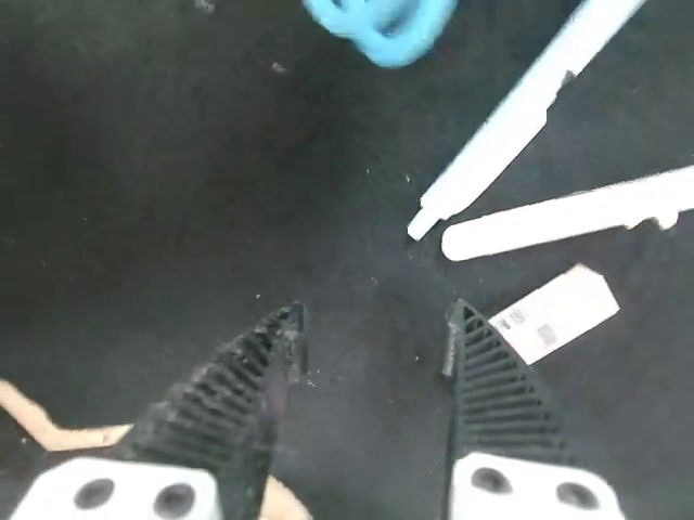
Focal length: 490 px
The estimated depth of the small white printed tag at (x=553, y=314) from the camera is eighteen centimetres.
Between the spot at (x=231, y=457) and the spot at (x=420, y=204), the more distant from the lens is the spot at (x=420, y=204).
In this image, the depth of the spot at (x=145, y=124) is roughly seventeen centimetres.
In this image, the depth of the spot at (x=204, y=339) is roughly eighteen centimetres.
Straight-line distance, the small white printed tag at (x=553, y=314) to the spot at (x=59, y=137): eighteen centimetres.
The camera depth at the spot at (x=18, y=179) is seventeen centimetres.
Measured from the camera, the spot at (x=523, y=50) is seventeen centimetres away.
